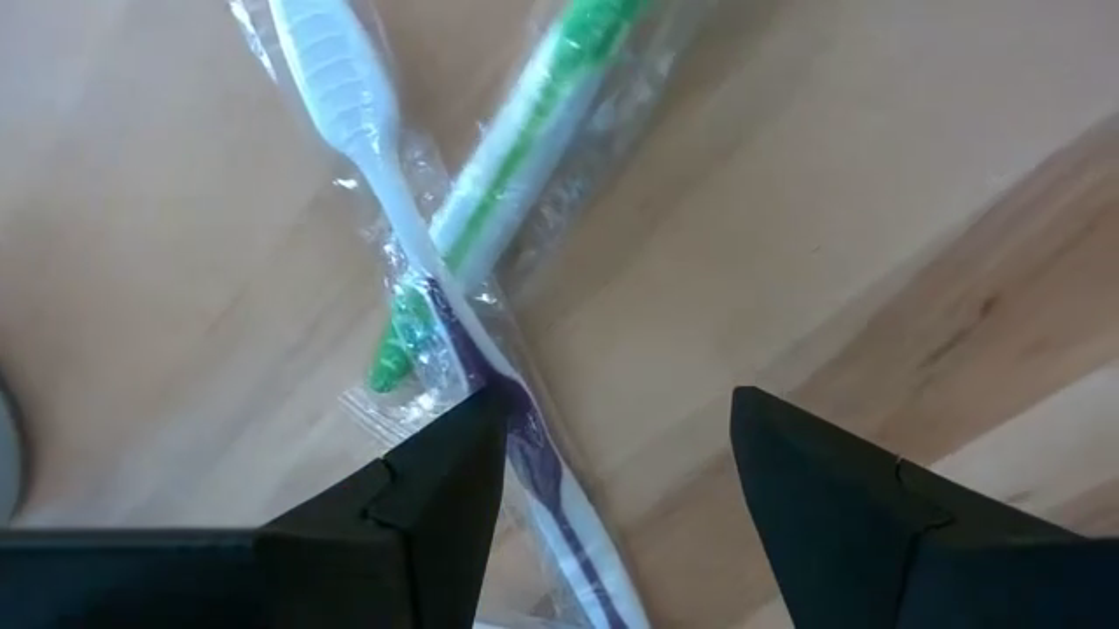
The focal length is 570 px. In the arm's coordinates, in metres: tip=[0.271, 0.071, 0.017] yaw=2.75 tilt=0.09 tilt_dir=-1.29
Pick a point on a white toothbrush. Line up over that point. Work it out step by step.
White toothbrush: at (341, 88)
Going straight down, the gripper lands at: (613, 388)
Error right in the picture ≈ -0.049 m
Error up in the picture ≈ 0.060 m
Picture right, in the arm's axes = (cos(yaw), sin(yaw)) = (cos(2.75), sin(2.75)) = (-0.924, 0.382)
Picture up, in the arm's axes = (-sin(yaw), cos(yaw)) = (-0.382, -0.924)
Move = error right × picture right + error up × picture up = -0.049 × (-0.924, 0.382) + 0.060 × (-0.382, -0.924) = (0.022, -0.074) m
Target = tip + move = (0.271, 0.071) + (0.022, -0.074) = (0.293, -0.003) m
Length of the move = √(0.022² + (-0.074)²) = 0.077 m
Already lined up (within 0.02 m)? 0.077 ≥ 0.02, so no
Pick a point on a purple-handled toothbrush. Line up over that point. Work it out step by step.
Purple-handled toothbrush: at (544, 481)
Going straight down, the gripper lands at: (613, 388)
Error right in the picture ≈ -0.015 m
Error up in the picture ≈ -0.024 m
Picture right, in the arm's axes = (cos(yaw), sin(yaw)) = (cos(2.75), sin(2.75)) = (-0.924, 0.382)
Picture up, in the arm's axes = (-sin(yaw), cos(yaw)) = (-0.382, -0.924)
Move = error right × picture right + error up × picture up = -0.015 × (-0.924, 0.382) + (-0.024) × (-0.382, -0.924) = (0.023, 0.016) m
Target = tip + move = (0.271, 0.071) + (0.023, 0.016) = (0.294, 0.087) m
Length of the move = √(0.023² + 0.016²) = 0.028 m
Already lined up (within 0.02 m)? 0.028 ≥ 0.02, so no
